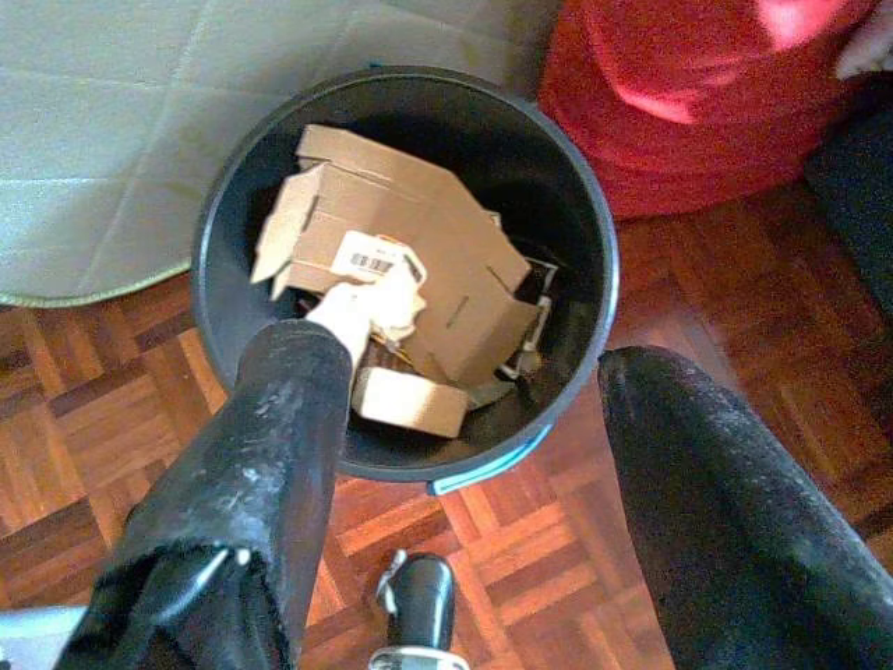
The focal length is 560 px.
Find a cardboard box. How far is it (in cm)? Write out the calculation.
Location: (388, 397)
Opposite edges: (404, 426), (416, 376)
Apparent size = √((416 - 404)² + (426 - 376)²) = 51 px
Physical size ≈ 4.0 cm
Depth = focal length × physical size / apparent size = 560 × 4.0 / 51 = 43.9 cm
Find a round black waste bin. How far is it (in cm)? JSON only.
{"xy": [444, 117], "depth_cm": 42.5}
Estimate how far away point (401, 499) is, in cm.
63.8
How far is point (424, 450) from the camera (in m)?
0.412
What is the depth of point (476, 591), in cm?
63.2
